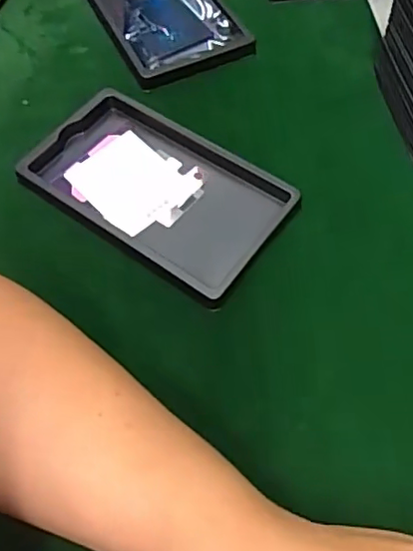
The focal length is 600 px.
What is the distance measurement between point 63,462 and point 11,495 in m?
0.029

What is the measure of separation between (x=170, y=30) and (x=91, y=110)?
10.0 cm

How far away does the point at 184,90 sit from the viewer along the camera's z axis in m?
0.424

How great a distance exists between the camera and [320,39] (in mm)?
439

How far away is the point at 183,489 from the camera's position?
9.30 inches

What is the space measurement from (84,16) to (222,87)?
13.3 centimetres

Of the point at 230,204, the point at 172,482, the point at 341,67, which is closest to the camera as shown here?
the point at 172,482

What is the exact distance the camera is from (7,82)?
42.4 cm

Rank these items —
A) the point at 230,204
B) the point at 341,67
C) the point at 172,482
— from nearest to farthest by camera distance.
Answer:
the point at 172,482, the point at 230,204, the point at 341,67

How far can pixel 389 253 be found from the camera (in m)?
0.358

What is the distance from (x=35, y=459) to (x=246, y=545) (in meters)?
0.086

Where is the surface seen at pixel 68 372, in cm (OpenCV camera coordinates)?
(-5.7, 4.0, 25.0)

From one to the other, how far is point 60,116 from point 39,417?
0.236 metres

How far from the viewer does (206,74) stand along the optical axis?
42.6cm

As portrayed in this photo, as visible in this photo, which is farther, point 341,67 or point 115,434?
point 341,67

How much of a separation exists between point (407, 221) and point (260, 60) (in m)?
0.163

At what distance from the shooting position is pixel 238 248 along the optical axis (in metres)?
0.334

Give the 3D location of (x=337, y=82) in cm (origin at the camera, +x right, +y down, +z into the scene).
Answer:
(9.4, -13.9, 41.9)

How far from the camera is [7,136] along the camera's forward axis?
1.281 feet

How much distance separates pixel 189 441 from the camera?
256 mm

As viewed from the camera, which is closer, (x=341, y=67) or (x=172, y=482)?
(x=172, y=482)

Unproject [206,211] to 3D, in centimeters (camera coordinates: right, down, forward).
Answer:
(0.0, -4.0, 36.4)
